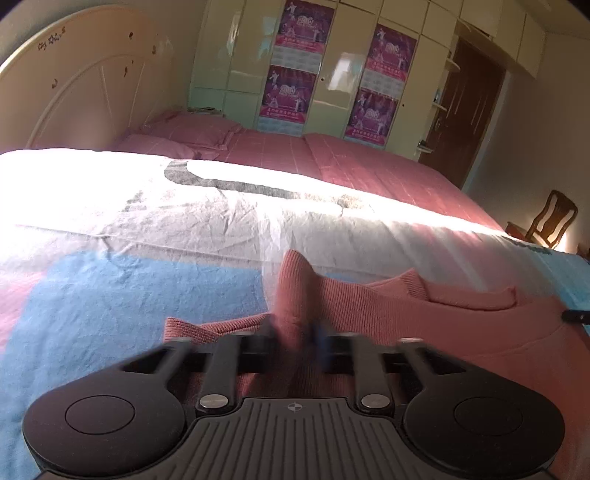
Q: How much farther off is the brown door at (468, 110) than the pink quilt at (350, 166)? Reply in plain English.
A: How much farther the brown door at (468, 110) is than the pink quilt at (350, 166) from the camera: 4.4 ft.
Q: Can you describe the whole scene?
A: A dark gripper is at a salmon-pink knit garment lying on a bed with a white and blue cover. Behind it are a pink bed covering and pillow, a cream headboard, and glossy cream cabinets with pink and purple posters. On the right side of the room there is a brown door and a wooden chair.
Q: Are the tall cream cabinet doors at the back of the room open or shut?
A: Shut
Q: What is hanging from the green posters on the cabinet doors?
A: The posters are pink and purple, not green, and nothing clearly hangs from them.
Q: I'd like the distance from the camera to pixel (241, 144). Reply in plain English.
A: Pixel (241, 144) has a depth from the camera of 4.3 ft.
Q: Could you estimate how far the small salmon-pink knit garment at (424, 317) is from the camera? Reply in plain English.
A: The distance between the lens and the small salmon-pink knit garment at (424, 317) is 0.5 ft.
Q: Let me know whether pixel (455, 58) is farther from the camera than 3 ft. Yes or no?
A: yes
